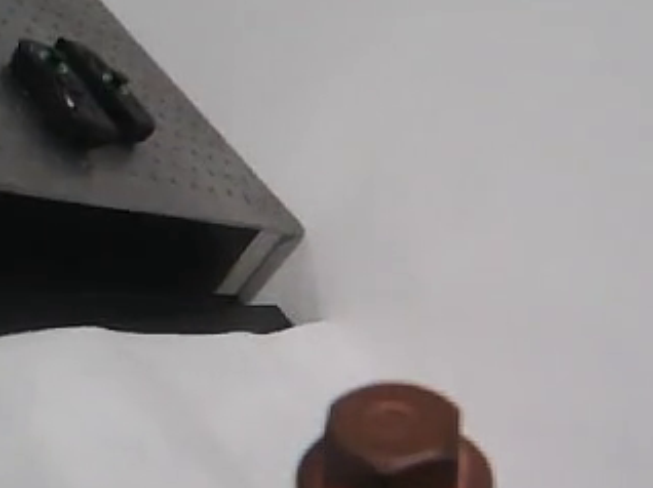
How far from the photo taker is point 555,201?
792mm

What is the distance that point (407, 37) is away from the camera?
0.862 m

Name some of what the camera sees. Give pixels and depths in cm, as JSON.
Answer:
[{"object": "copper bolt", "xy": [395, 462], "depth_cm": 9.5}]

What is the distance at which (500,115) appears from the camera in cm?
81.8

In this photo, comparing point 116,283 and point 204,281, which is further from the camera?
point 204,281

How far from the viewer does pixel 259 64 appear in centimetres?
93.7

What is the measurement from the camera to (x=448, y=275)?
2.740 ft

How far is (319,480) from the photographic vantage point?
10.3 centimetres

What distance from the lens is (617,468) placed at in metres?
0.757

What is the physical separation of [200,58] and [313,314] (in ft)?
0.884

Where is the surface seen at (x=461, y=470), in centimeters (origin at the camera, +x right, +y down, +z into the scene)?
(1.4, 2.3, 10.2)

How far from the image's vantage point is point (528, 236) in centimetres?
80.1

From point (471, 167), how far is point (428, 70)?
91mm

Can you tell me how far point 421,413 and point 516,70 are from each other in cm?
74.2

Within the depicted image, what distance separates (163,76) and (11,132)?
1.081 feet

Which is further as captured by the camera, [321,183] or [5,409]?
[321,183]

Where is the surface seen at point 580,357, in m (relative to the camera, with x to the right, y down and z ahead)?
(0.197, 0.089, 0.776)

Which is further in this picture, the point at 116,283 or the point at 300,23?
the point at 300,23
